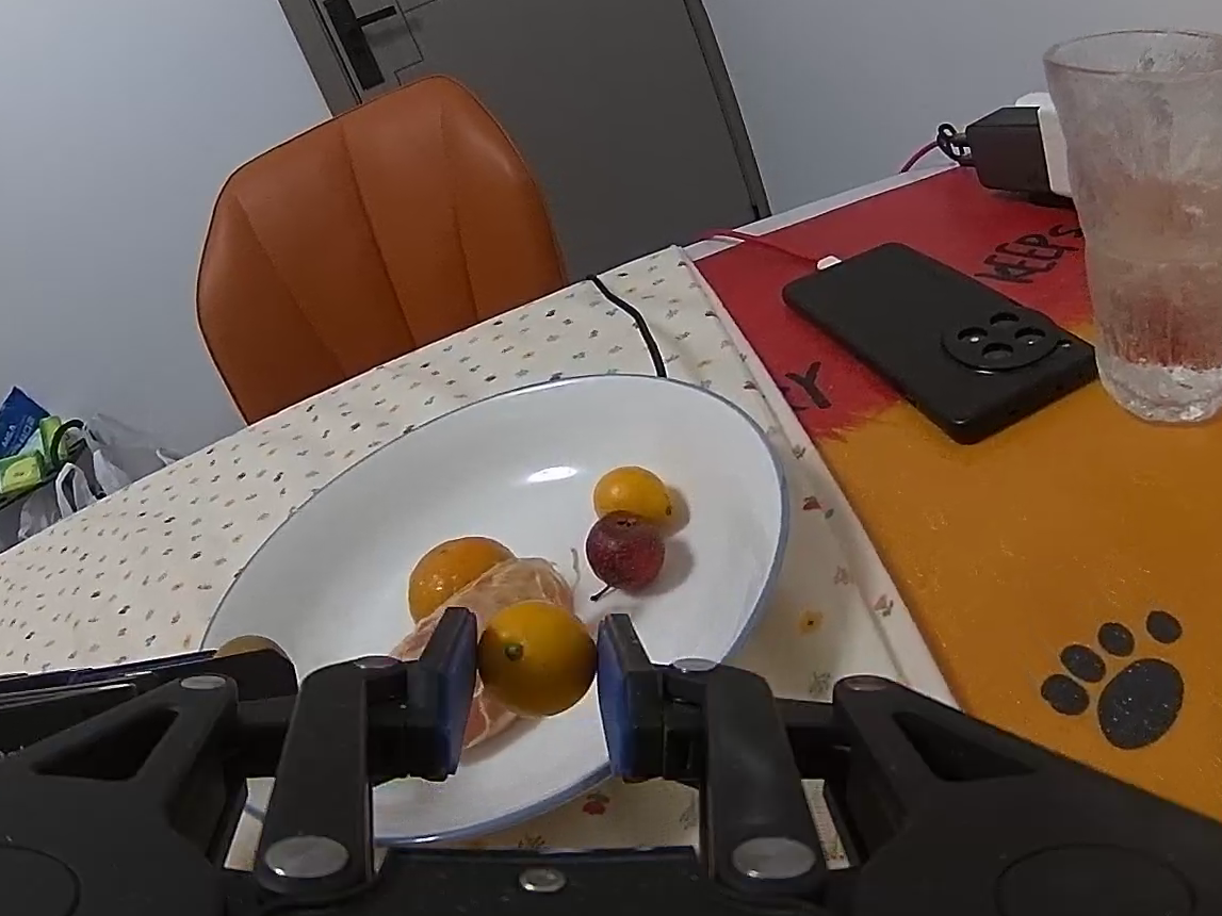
breadth of the red fruit at pixel 623,545: 2.6 centimetres
camera-to-red fruit at pixel 623,545 distance: 24.9 centimetres
the white plate at pixel 510,469 depth value: 32.5 centimetres
